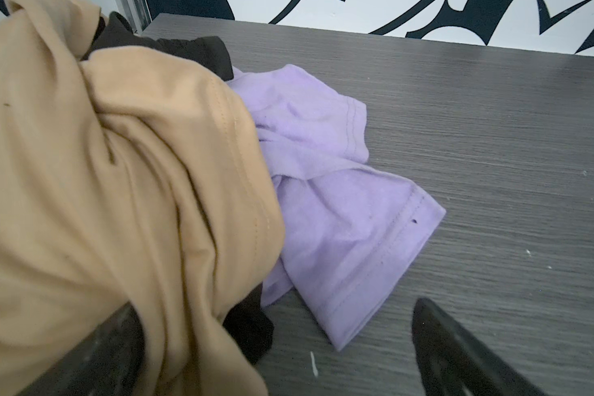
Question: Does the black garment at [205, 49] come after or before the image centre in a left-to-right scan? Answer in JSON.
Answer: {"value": "before"}

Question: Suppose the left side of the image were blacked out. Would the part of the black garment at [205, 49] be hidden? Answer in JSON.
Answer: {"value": "yes"}

